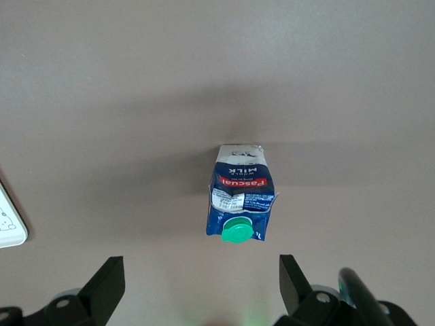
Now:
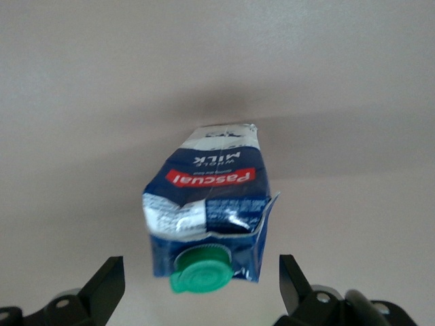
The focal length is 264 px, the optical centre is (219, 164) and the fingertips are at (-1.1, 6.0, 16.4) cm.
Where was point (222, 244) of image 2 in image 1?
[248, 217]
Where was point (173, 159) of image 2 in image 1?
[217, 169]
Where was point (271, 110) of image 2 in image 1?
[273, 137]
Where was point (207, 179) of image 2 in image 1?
[240, 183]
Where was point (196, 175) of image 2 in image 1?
[233, 180]
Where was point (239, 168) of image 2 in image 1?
[257, 177]
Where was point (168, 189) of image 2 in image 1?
[223, 187]
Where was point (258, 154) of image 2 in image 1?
[267, 169]
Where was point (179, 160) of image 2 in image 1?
[221, 170]
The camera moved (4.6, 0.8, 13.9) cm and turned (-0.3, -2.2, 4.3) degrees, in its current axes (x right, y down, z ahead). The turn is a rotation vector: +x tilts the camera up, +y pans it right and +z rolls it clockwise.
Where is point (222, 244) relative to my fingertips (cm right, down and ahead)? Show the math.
Match in image 1: (248, 217)
Lens distortion: small
With the camera's turn undone = (248, 217) rotated by (0.3, 2.2, -4.3) degrees = (262, 213)
Parallax in x = 262 - 222 = 40 px
Pixels from centre = 262 - 219 = 43 px
Depth = (focal length · move right - pixels from centre · move ahead) / parallax = (264 · 4.6 - 43 · 13.9) / 40 = (1214.4 - 597.7) / 40 = 616.7 / 40 = 15.4 cm
Right of the camera = (x - centre x) · depth / focal length = (222 - 219) · 15.4 / 264 = 0.2 cm
Down from the camera = (y - centre y) · depth / focal length = (244 - 164) · 15.4 / 264 = 4.7 cm
From the fingertips = (right, down, depth) - fingertips = (0.2, 4.7, 15.4) - (-1.1, 6.0, 16.4) = (1.3, -1.3, -1.0) cm
Is that point where the fingertips would close? maybe
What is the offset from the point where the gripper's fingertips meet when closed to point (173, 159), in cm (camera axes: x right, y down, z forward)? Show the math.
Match in image 1: (217, 169)
Lens distortion: small
With the camera's turn undone = (217, 169) rotated by (0.3, 2.2, -4.3) degrees = (227, 167)
Parallax in x = 227 - 173 = 54 px
Pixels from centre = 227 - 219 = 8 px
Depth = (focal length · move right - pixels from centre · move ahead) / parallax = (264 · 4.6 - 8 · 13.9) / 54 = (1214.4 - 111.2) / 54 = 1103.2 / 54 = 20.4 cm
Right of the camera = (x - centre x) · depth / focal length = (173 - 219) · 20.4 / 264 = -3.6 cm
Down from the camera = (y - centre y) · depth / focal length = (159 - 164) · 20.4 / 264 = -0.4 cm
From the fingertips = (right, down, depth) - fingertips = (-3.6, -0.4, 20.4) - (-1.1, 6.0, 16.4) = (-2.5, -6.4, 4.0) cm
Is that point where the fingertips would close? no
